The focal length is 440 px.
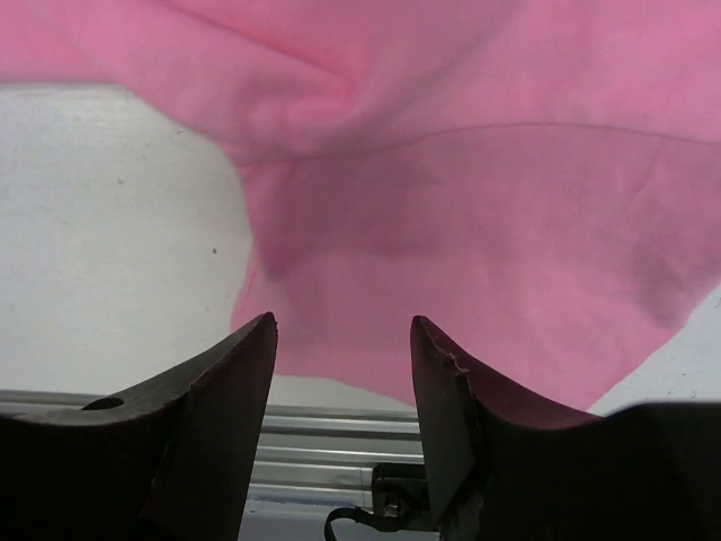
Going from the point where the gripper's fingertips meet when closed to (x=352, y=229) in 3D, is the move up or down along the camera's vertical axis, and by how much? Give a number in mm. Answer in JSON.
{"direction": "up", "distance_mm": 35}

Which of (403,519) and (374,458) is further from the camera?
(403,519)

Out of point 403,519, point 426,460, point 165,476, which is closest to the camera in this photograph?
point 165,476

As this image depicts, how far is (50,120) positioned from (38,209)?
4.2cm

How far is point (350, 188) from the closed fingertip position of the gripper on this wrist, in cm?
5.0

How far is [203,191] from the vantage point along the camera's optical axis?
166 millimetres

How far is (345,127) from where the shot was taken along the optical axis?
0.484 feet

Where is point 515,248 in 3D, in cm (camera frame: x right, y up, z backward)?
(6.0, 1.1, -17.0)

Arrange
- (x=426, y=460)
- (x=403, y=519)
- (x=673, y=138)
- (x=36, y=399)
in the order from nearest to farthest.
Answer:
(x=426, y=460), (x=673, y=138), (x=36, y=399), (x=403, y=519)

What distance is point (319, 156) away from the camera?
154 mm

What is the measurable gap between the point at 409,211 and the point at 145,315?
0.136 metres

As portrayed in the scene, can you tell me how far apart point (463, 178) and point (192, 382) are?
0.112m

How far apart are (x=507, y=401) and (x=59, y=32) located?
166mm

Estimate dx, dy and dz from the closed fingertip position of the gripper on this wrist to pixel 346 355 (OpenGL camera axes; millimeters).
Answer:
(-1, -21, -65)

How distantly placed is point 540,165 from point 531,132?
1.2 centimetres

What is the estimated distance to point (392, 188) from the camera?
16.0 cm

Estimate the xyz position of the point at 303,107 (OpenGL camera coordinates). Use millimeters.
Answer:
(-19, 56, -145)

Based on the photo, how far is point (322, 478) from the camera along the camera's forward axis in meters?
0.291

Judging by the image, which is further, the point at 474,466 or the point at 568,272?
the point at 568,272

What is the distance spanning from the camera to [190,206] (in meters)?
0.171

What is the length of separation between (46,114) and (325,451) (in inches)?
8.64

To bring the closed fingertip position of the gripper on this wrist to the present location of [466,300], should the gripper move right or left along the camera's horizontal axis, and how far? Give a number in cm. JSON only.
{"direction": "right", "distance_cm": 5.1}

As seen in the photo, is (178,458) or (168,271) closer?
(178,458)

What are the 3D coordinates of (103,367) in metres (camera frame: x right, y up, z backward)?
(-0.139, -0.049, -0.236)

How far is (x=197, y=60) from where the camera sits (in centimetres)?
13.8

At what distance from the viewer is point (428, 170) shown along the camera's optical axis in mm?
154

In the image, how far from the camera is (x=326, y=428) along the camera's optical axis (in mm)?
255
